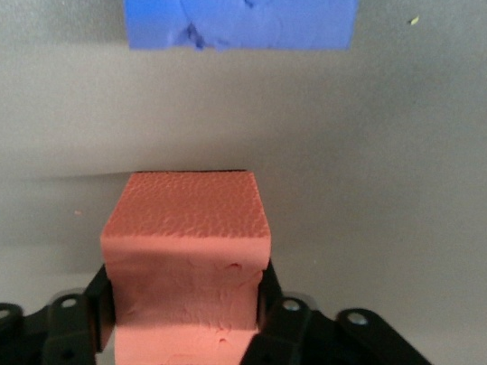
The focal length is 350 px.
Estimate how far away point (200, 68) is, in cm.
15.4
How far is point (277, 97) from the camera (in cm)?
16.2
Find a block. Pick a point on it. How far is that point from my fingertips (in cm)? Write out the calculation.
Where the fingertips would meet: at (189, 284), depth ≈ 16.4 cm
Block: at (185, 238), depth ≈ 12.3 cm
Ahead = object depth - fingertip depth = 12.3 - 16.4 = -4.1 cm
Right of the fingertips ≈ 0.1 cm
Down from the fingertips ≈ -3.2 cm
Distance = √(ahead² + right² + down²) = √((-4.1)² + 0.1² + (-3.2)²) = 5.2 cm
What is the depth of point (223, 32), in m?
0.092
